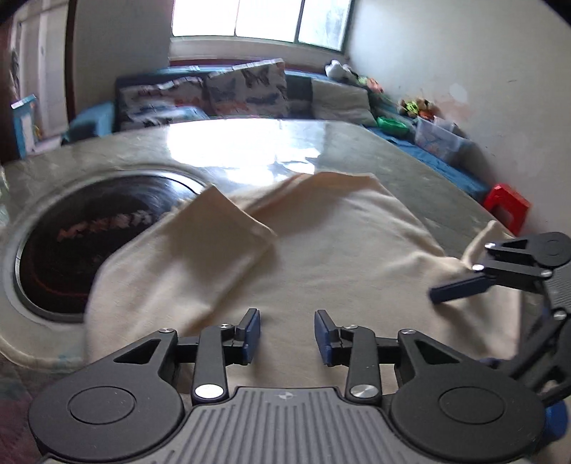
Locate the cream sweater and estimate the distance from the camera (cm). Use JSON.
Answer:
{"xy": [321, 257], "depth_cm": 22.4}

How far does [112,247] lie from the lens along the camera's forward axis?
206 millimetres

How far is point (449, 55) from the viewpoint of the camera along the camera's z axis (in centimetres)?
143.8

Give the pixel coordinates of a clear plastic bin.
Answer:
(441,139)

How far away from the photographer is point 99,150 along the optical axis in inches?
14.10

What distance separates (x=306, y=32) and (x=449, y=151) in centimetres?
206.8

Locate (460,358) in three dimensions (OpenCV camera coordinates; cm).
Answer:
(5.9, 3.6, 7.1)

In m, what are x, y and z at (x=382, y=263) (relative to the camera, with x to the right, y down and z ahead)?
(0.086, 0.011, 0.229)

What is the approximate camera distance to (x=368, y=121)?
1.971 metres

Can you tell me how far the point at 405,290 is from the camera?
205 mm

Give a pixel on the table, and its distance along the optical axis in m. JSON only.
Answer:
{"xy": [410, 168], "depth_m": 0.470}

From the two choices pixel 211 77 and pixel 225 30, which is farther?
pixel 225 30

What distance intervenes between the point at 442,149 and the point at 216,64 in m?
1.976

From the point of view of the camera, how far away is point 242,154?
383 mm

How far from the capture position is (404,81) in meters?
1.970

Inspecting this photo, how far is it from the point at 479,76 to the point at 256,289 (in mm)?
2325

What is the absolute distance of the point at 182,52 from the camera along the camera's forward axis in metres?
1.805

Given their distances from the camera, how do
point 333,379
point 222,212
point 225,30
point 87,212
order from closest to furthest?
1. point 333,379
2. point 222,212
3. point 87,212
4. point 225,30

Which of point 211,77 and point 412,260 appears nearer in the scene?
point 412,260

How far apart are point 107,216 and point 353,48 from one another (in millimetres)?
3319
